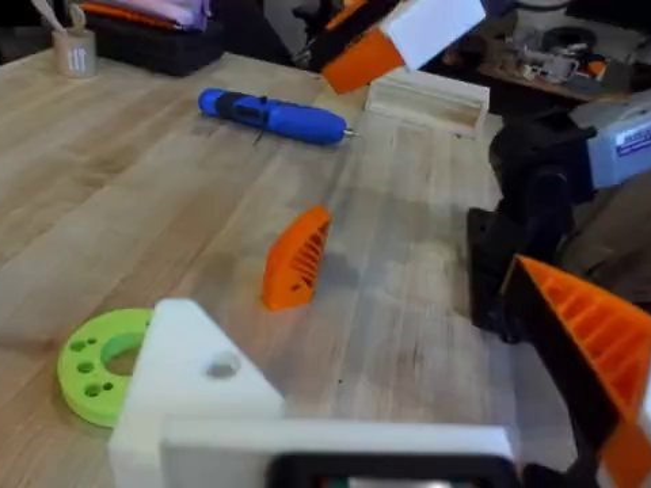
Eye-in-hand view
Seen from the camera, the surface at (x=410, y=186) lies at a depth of 0.62m.
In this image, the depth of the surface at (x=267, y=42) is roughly 1.94m.
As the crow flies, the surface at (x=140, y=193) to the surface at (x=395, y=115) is 0.46m.
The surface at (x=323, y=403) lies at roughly 0.33m from the camera.
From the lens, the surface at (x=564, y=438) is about 0.35m away.
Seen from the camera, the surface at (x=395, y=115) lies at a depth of 0.81m.
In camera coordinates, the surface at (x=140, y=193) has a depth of 0.50m.
